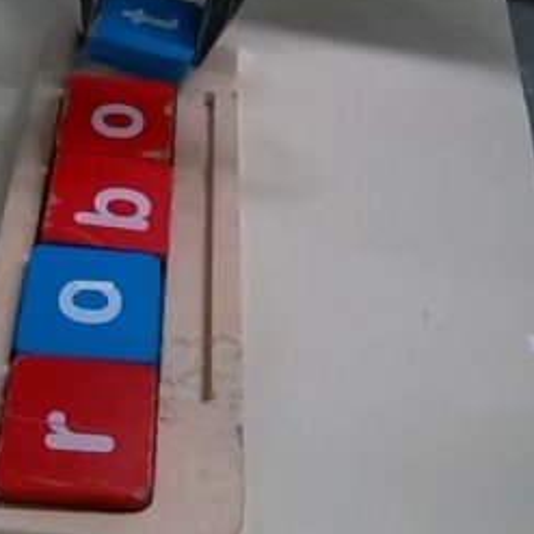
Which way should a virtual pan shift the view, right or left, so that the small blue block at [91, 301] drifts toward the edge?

right

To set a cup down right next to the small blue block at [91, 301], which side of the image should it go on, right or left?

left

